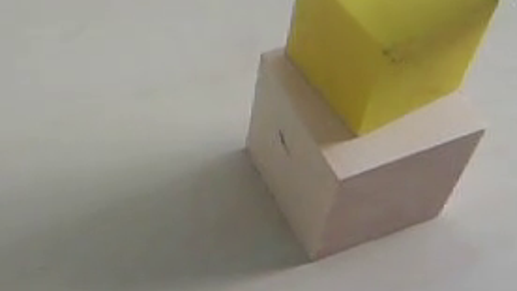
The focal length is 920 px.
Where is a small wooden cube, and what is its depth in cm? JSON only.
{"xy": [349, 188], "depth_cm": 42.1}
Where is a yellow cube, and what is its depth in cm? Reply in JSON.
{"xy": [392, 10], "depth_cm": 38.3}
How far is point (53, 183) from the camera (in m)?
0.497
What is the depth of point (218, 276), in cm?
46.8
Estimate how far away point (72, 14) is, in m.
0.566
